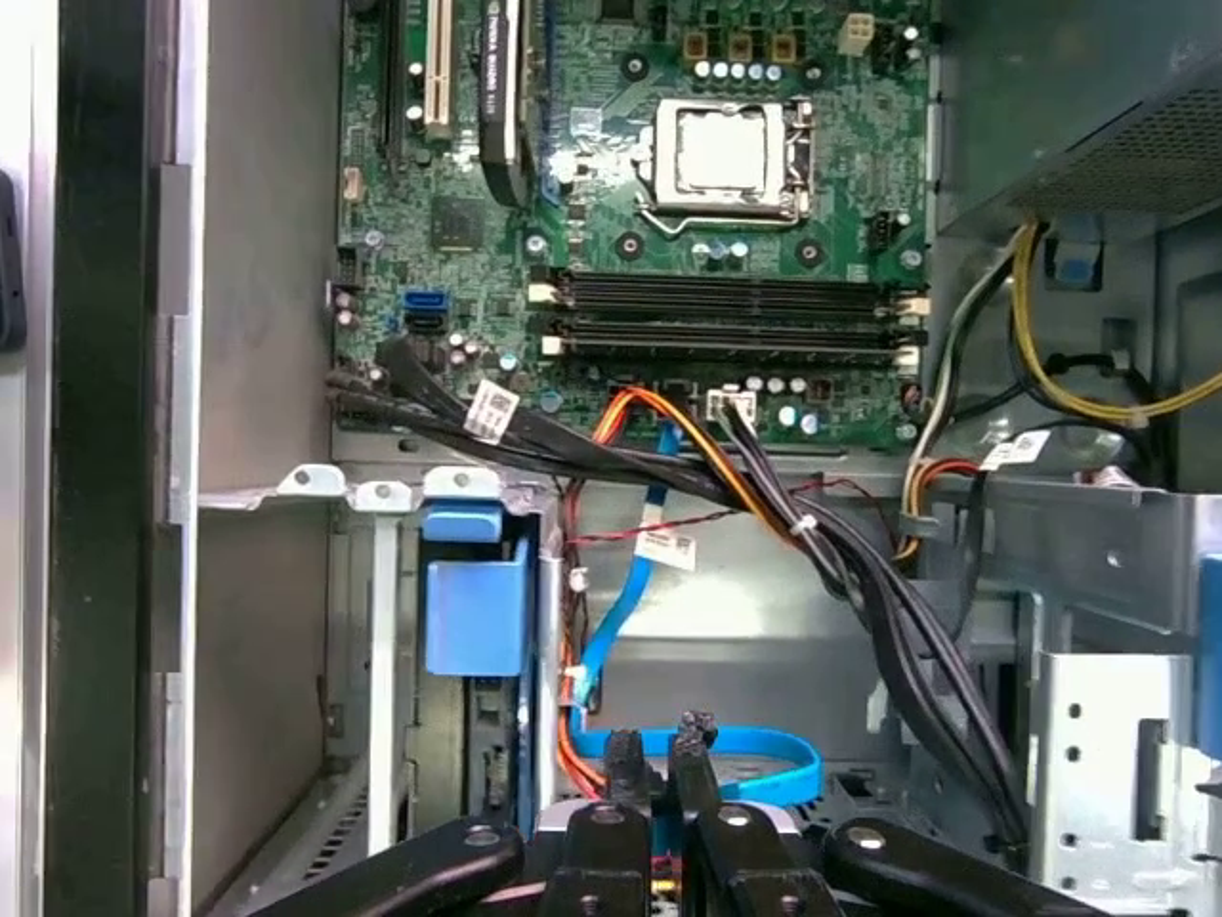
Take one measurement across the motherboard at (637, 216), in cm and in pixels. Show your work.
Physical size ≈ 24.3 cm
Edge pixels: (339, 205), (925, 227)
Apparent size = √((925 − 339)² + (227 − 205)²) = 586 px
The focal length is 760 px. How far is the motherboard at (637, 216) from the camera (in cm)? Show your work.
Distance from the camera = focal length × physical size / apparent size = 760 × 24.3 / 586 = 31.5 cm
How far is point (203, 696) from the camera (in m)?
0.211
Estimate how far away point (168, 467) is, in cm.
15.9
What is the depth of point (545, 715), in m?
0.186
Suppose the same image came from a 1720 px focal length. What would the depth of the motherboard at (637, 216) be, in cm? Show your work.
Distance from the camera = focal length × physical size / apparent size = 1720 × 24.3 / 586 = 71.3 cm
